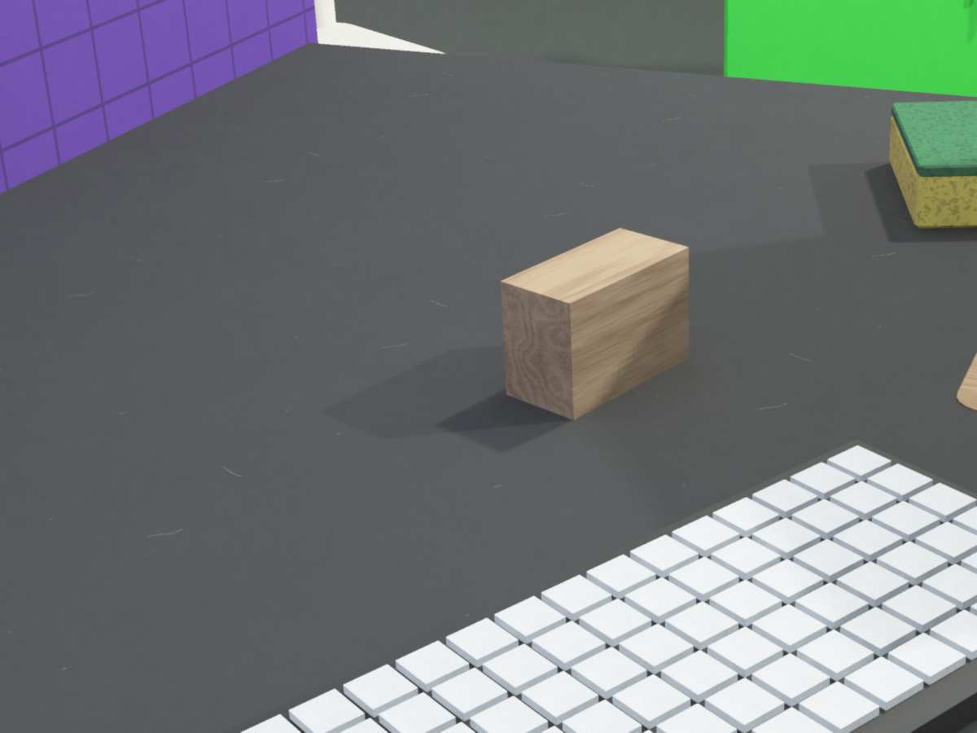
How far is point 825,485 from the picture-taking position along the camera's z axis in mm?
617

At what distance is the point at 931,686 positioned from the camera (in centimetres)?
51.3

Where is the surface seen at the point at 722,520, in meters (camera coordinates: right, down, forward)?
(0.080, 0.053, 0.601)

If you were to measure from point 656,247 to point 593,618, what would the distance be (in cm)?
23.1

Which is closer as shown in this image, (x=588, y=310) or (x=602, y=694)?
(x=602, y=694)

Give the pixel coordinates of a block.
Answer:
(595, 322)

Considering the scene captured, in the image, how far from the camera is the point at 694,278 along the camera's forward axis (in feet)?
2.747

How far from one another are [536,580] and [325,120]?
0.561 metres

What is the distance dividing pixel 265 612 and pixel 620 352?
7.98 inches

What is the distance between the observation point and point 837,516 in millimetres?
598

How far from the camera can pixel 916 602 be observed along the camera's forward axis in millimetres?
548

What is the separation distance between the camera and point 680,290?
73.9 cm

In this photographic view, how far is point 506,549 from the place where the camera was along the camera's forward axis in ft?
2.040

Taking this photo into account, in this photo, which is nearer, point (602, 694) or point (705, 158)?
point (602, 694)

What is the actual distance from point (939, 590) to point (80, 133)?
0.672 meters

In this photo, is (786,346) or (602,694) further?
(786,346)

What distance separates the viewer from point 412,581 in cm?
60.5

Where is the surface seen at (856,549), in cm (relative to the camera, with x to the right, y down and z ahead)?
(12.2, 6.0, 57.9)
